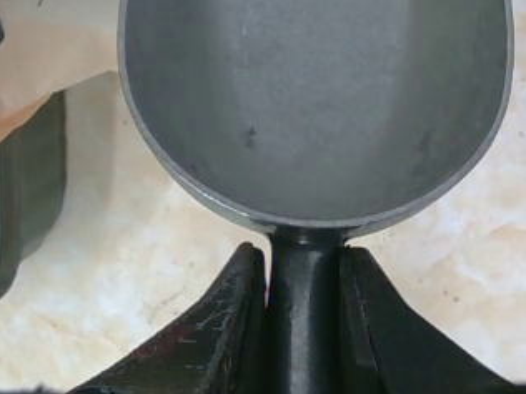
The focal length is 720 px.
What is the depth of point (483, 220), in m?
0.319
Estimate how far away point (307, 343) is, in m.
0.124
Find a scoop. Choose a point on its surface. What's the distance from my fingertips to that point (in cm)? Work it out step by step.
Where the fingertips would meet: at (310, 262), depth ≈ 14.9 cm
Scoop: at (317, 20), depth ≈ 17.2 cm
Forward = object depth − fingertip depth = 17.2 − 14.9 = 2.3 cm
Right of the fingertips ≈ 0.1 cm
Down from the fingertips ≈ -5.4 cm
Distance = √(forward² + right² + down²) = √(2.3² + 0.1² + (-5.4)²) = 5.9 cm
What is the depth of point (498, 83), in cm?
14.9
